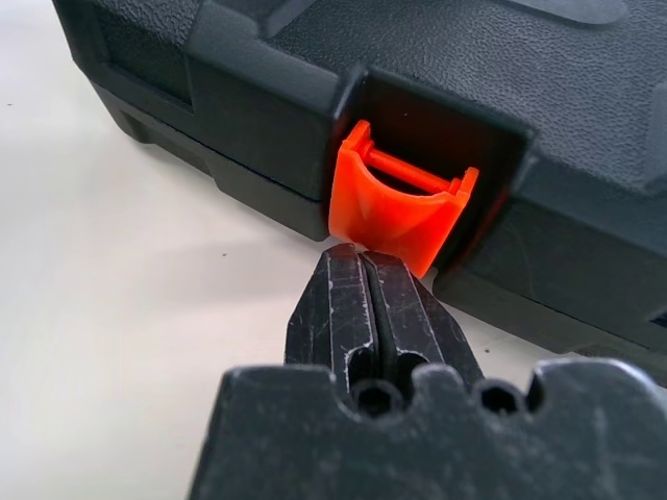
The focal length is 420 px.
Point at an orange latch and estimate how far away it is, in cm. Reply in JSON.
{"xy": [401, 208], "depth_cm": 8.3}
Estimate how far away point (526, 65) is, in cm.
8.3
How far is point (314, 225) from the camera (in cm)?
11.4
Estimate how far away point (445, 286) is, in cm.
10.7
